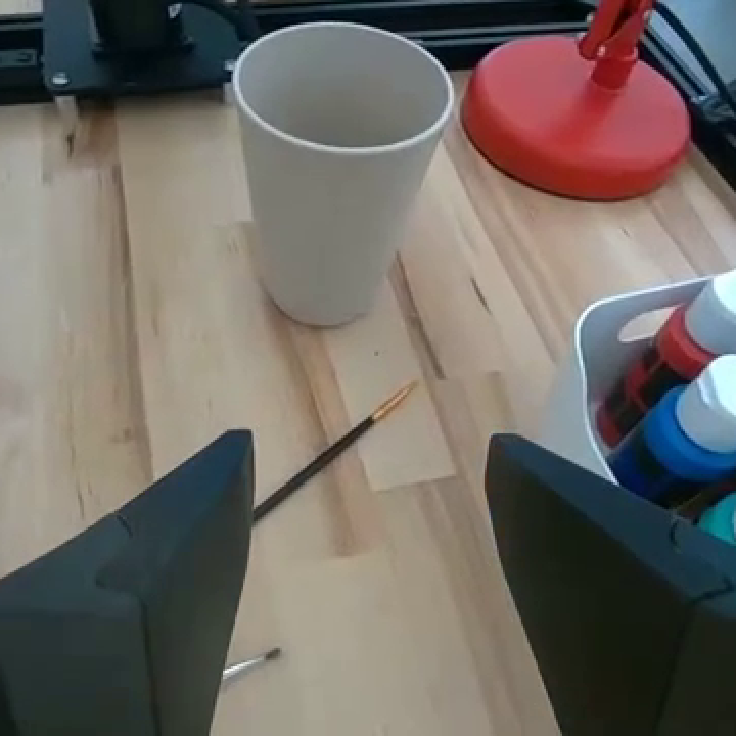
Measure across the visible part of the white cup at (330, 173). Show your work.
Actual span ≈ 7.7 cm
Edge pixels: (246, 184), (431, 160)
Apparent span = √((431 − 246)² + (184 − 160)²) = 187 px
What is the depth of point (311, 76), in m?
0.29
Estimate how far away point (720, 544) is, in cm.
6.7
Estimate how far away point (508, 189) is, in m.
0.41
